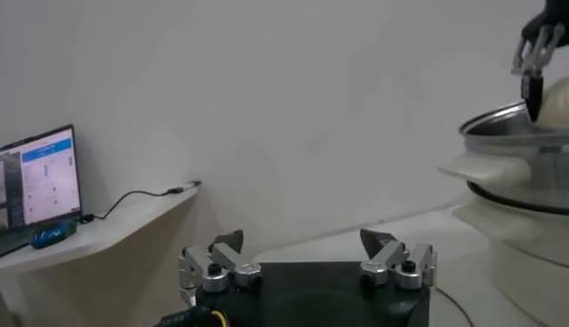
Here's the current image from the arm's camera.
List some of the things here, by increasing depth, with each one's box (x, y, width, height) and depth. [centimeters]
- white electric steamer pot: [439, 103, 130, 223], 26.6 cm
- black cable: [467, 182, 102, 33], 34.0 cm
- blue computer mouse: [30, 221, 46, 28], 50.2 cm
- laptop: [0, 125, 83, 131], 74.4 cm

